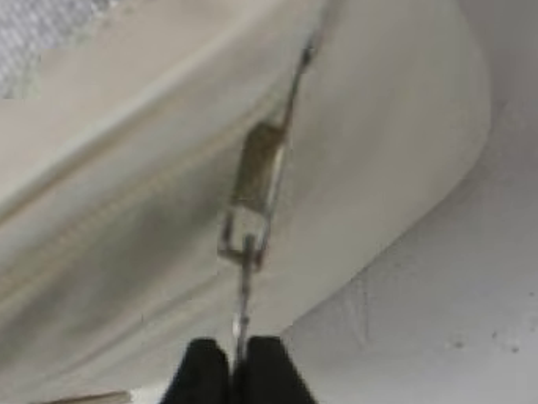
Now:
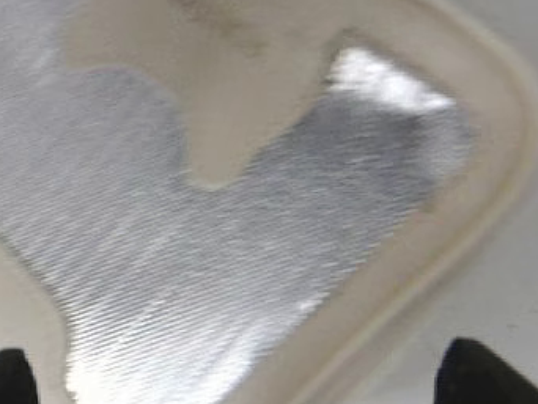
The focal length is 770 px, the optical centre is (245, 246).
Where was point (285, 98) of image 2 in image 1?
out of view
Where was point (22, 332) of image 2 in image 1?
out of view
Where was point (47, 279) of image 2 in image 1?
out of view
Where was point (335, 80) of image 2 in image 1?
out of view
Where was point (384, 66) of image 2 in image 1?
out of view
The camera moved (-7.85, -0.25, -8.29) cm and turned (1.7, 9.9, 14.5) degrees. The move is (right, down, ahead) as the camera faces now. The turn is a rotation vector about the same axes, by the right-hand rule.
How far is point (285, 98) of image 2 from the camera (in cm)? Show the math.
In image 1: out of view, so can't triangulate
Depth ≈ 18.8 cm
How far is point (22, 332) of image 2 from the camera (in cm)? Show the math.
In image 1: out of view, so can't triangulate
Depth ≈ 20.5 cm
